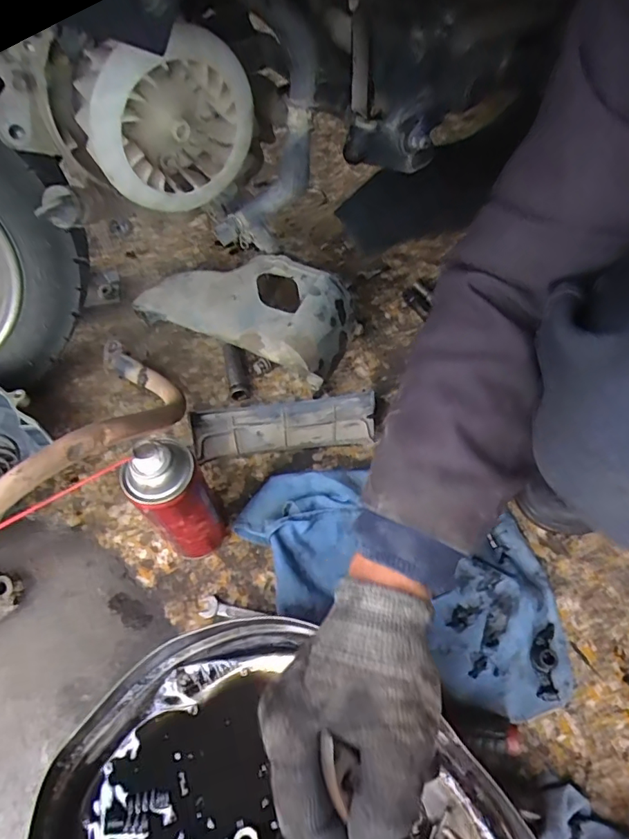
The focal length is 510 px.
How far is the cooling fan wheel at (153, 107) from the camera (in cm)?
38.7
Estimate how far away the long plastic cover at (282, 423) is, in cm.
57.2
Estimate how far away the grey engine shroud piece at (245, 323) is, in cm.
62.2
